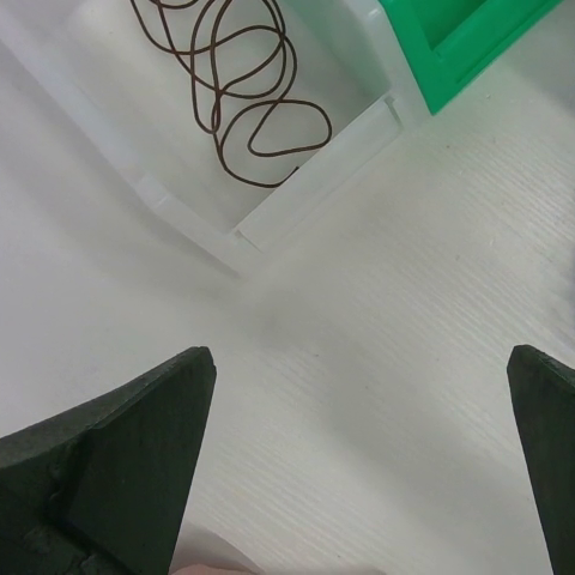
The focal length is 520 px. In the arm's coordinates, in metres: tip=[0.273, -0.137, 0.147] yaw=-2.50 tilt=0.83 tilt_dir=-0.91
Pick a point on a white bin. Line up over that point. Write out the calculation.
White bin: pixel (116, 83)
Spot straight below the gripper: (366, 309)
Error right in the picture ≈ -0.131 m
Error up in the picture ≈ 0.122 m
Picture right, in the arm's axes = (cos(yaw), sin(yaw)) = (cos(-2.50), sin(-2.50)) = (-0.801, -0.598)
Picture up, in the arm's axes = (-sin(yaw), cos(yaw)) = (0.598, -0.801)
Move = error right * picture right + error up * picture up = -0.131 * (-0.801, -0.598) + 0.122 * (0.598, -0.801) = (0.178, -0.019) m
New position = tip + move = (0.273, -0.137) + (0.178, -0.019) = (0.451, -0.156) m
Length of the move = sqrt(0.178^2 + (-0.019)^2) = 0.179 m
Lined up before the move (within 0.02 m)? 0.179 >= 0.02, so no
